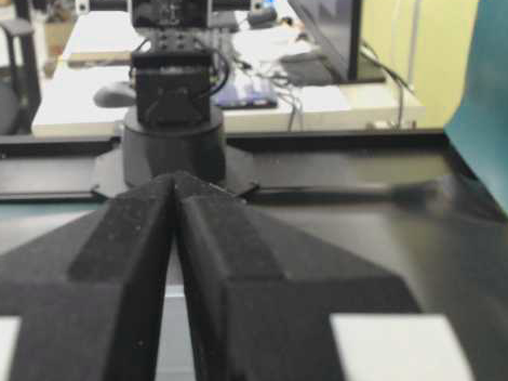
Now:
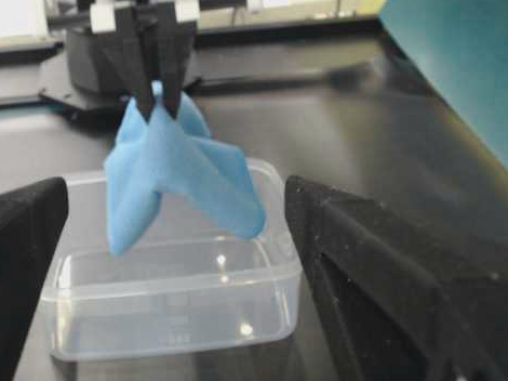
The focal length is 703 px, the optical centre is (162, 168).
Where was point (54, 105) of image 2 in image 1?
[106, 203]
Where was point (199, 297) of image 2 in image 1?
out of view
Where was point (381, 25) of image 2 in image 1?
[447, 141]
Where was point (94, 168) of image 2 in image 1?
hidden
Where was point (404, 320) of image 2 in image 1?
on the gripper
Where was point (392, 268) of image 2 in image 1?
on the gripper
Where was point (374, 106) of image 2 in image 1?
[442, 229]
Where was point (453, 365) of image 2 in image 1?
on the gripper
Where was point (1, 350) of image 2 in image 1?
on the gripper
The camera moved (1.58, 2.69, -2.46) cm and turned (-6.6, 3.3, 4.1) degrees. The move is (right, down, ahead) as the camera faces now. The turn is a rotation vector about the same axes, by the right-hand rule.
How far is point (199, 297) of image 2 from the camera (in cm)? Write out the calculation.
Same point in image 1: out of view, so can't triangulate
Depth by eye ≈ 45.8 cm
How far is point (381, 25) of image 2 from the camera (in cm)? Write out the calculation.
Same point in image 1: (447, 141)
Lens distortion: small
Without the rotation = (447, 141) rotated by (6.6, -3.3, -4.1) degrees = (399, 42)
Shift in x = 399 − 381 = 18 px
Pixels from centre = 399 − 162 = 237 px
Depth = (focal length × move right − pixels from centre × move ahead) ÷ shift = (703 × 1.58 − 237 × (-2.46)) ÷ 18 = (1110.74 − (-583.02)) ÷ 18 = 1693.76 ÷ 18 = 94.1 cm
